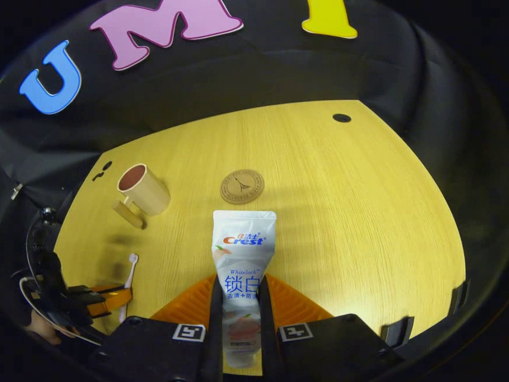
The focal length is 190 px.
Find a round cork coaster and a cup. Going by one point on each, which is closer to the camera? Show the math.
Round cork coaster: at (241, 186), depth ≈ 38.7 cm
Cup: at (142, 188), depth ≈ 33.5 cm
Comparison: 33.5 < 38.7
Answer: cup
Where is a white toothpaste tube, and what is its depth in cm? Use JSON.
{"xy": [244, 227], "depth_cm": 13.2}
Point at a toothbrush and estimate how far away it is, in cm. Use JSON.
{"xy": [132, 255], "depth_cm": 32.5}
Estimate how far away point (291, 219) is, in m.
0.313
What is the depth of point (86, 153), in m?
0.656
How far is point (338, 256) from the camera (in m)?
0.248
